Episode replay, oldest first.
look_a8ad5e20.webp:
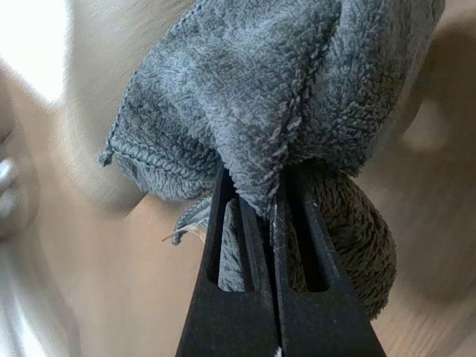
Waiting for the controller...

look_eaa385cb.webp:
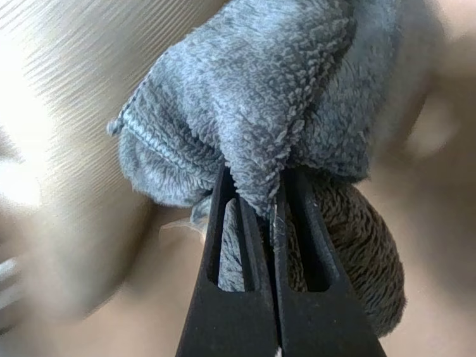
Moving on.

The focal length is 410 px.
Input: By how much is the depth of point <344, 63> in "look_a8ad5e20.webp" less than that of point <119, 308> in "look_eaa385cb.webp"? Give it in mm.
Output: 492 millimetres
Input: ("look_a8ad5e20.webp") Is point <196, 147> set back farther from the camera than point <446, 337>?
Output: No
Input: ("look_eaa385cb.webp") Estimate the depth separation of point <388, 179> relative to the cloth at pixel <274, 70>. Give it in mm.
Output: 162 millimetres
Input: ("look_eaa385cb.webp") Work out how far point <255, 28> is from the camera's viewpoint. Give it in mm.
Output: 100 millimetres
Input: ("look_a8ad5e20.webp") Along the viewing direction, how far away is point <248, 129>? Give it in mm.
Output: 97 millimetres
